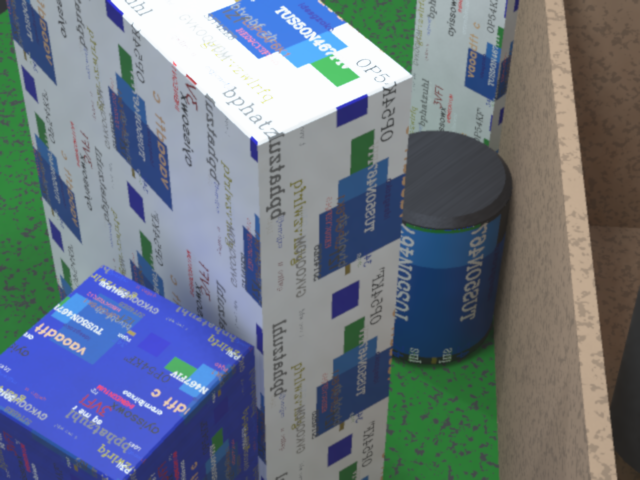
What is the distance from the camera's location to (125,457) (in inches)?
17.64

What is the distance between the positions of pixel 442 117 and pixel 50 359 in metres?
0.40

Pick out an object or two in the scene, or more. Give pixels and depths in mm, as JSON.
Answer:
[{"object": "can", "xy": [449, 246], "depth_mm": 659}]

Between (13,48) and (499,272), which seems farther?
(13,48)

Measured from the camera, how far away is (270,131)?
41.8cm

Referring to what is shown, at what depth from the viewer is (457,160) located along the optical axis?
26.80 inches

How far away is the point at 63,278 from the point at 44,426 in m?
0.22

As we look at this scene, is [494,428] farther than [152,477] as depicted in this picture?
Yes

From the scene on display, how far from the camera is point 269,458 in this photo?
1.735ft

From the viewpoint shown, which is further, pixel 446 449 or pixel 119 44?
pixel 446 449

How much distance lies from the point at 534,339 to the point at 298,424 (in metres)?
0.11

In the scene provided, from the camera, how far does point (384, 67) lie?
442 millimetres

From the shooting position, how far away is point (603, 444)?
1.371ft

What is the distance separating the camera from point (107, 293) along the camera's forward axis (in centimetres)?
50.2

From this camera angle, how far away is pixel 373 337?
20.55 inches

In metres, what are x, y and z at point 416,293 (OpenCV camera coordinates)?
(0.049, 0.027, 0.685)

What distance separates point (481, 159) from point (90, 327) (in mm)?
264

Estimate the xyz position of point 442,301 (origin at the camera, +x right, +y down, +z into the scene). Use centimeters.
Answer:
(6.3, 3.2, 68.7)
